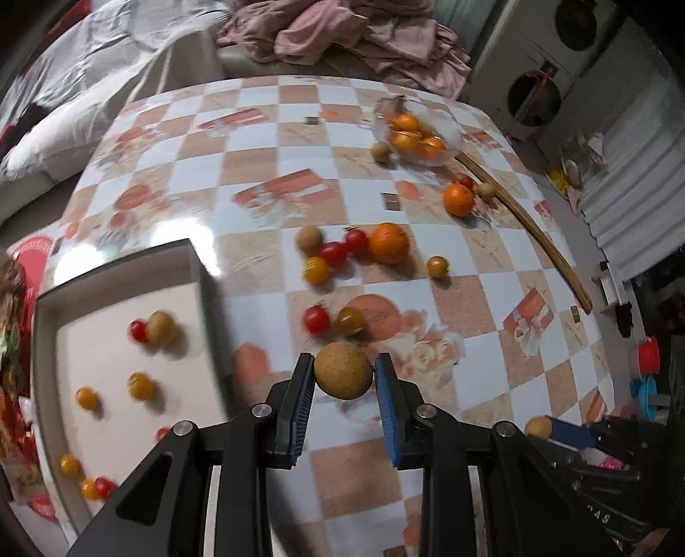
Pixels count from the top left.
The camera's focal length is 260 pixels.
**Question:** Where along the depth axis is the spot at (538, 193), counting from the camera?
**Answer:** 0.363 m

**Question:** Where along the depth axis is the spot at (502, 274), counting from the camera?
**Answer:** 0.267 m

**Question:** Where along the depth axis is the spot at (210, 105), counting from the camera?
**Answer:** 0.305 m

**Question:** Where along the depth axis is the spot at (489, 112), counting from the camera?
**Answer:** 1.311 m

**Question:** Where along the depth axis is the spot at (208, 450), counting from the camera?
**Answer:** 0.063 m

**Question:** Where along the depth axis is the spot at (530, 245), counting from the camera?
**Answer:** 0.301 m

